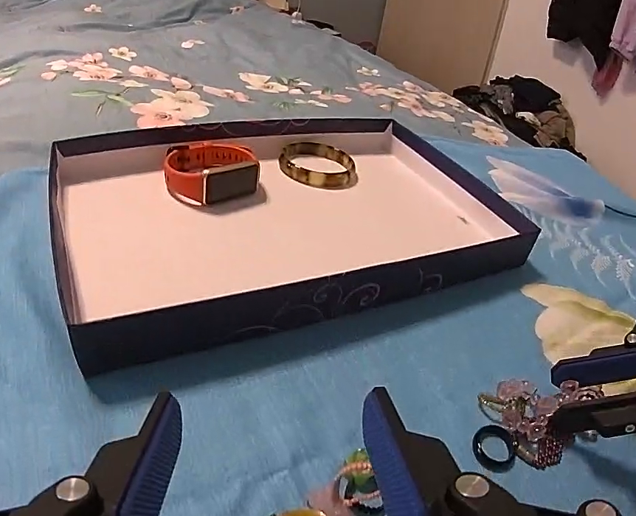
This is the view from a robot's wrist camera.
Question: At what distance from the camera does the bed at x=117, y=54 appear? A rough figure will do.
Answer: 78 centimeters

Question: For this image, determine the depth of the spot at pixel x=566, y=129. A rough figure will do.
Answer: 156 centimeters

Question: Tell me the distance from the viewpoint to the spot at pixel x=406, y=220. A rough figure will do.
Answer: 32 centimeters

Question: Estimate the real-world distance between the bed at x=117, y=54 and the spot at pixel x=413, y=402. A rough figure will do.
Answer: 87 centimeters

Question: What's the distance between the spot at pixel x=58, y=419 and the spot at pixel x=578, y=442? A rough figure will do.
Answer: 24 centimeters

